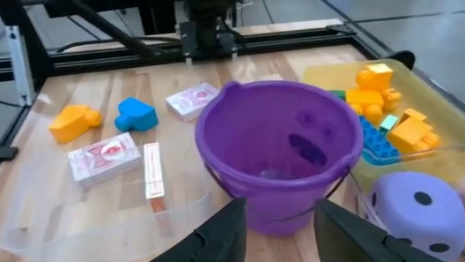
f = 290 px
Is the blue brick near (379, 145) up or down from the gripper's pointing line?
For pointing at the blue brick near (379, 145), the required vertical shift in the gripper's frame is down.
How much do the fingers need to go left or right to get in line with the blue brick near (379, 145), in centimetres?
Seen from the wrist camera, the blue brick near (379, 145) is offset from the fingertips by 16.1 centimetres right.
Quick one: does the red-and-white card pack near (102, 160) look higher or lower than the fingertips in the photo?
The red-and-white card pack near (102, 160) is higher in the photo.
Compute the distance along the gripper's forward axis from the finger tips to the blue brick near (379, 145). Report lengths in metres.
The forward distance from the fingertips along the gripper's axis to the blue brick near (379, 145) is 0.283 metres.
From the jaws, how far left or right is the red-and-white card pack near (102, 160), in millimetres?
To line the gripper up with the red-and-white card pack near (102, 160), it needs to move 232 millimetres left.
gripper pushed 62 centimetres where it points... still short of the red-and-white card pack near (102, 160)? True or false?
false
